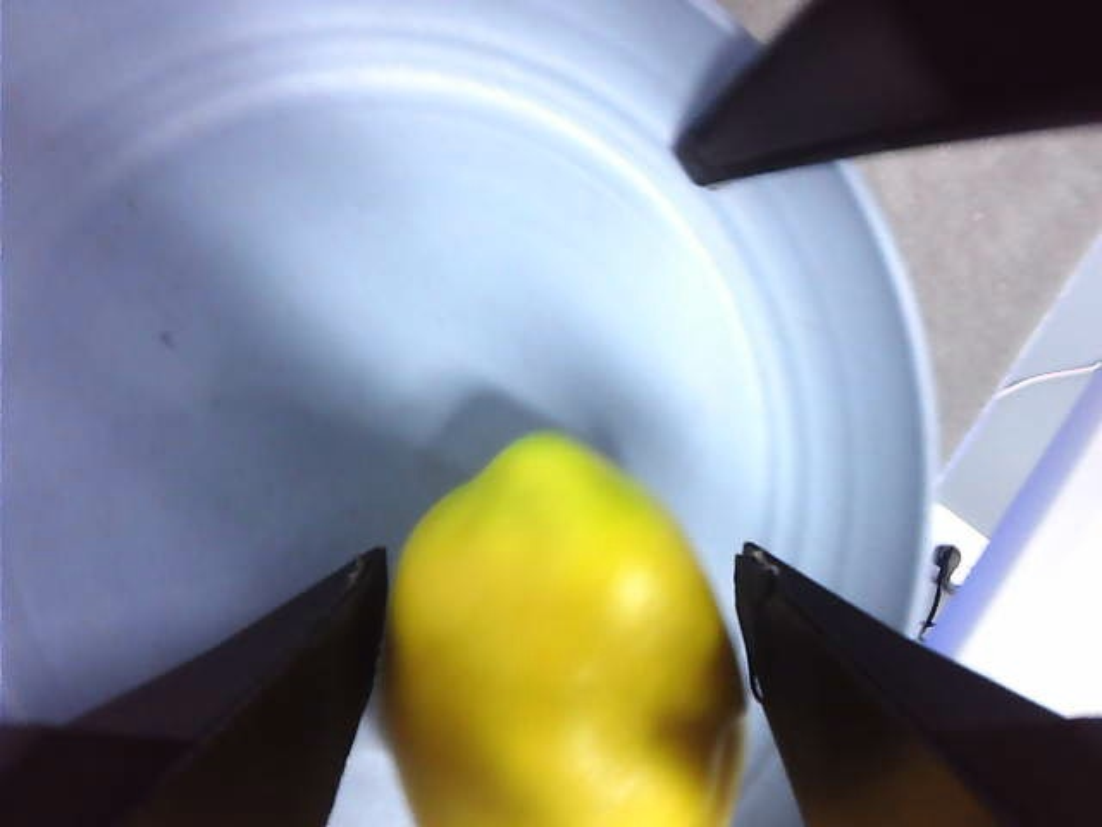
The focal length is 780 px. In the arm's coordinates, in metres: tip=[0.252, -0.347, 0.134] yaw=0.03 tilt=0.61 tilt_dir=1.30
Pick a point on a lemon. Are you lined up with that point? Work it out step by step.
Lemon: at (560, 648)
Going straight down, the gripper lands at: (563, 572)
Gap right in the picture: about -0.005 m
Gap up in the picture: about -0.011 m
Picture right, in the arm's axes = (cos(yaw), sin(yaw)) = (cos(0.03), sin(0.03)) = (1.000, 0.030)
Picture up, in the arm's axes = (-sin(yaw), cos(yaw)) = (-0.030, 1.000)
Move = gap right * picture right + gap up * picture up = -0.005 * (1.000, 0.030) + (-0.011) * (-0.030, 1.000) = (-0.005, -0.011) m
New position = tip + move = (0.252, -0.347) + (-0.005, -0.011) = (0.247, -0.358) m
Distance to move = sqrt((-0.005)^2 + (-0.011)^2) = 0.012 m
Lined up (within 0.02 m)? 0.012 < 0.02, so yes
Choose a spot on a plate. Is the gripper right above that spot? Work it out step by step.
Plate: at (310, 293)
Going straight down, the gripper lands at: (563, 572)
Gap right in the picture: about -0.049 m
Gap up in the picture: about 0.063 m
Picture right, in the arm's axes = (cos(yaw), sin(yaw)) = (cos(0.03), sin(0.03)) = (1.000, 0.030)
Picture up, in the arm's axes = (-sin(yaw), cos(yaw)) = (-0.030, 1.000)
Move = gap right * picture right + gap up * picture up = -0.049 * (1.000, 0.030) + 0.063 * (-0.030, 1.000) = (-0.051, 0.062) m
New position = tip + move = (0.252, -0.347) + (-0.051, 0.062) = (0.201, -0.285) m
Distance to move = sqrt((-0.051)^2 + 0.062^2) = 0.080 m
Lined up (within 0.02 m)? 0.080 >= 0.02, so no
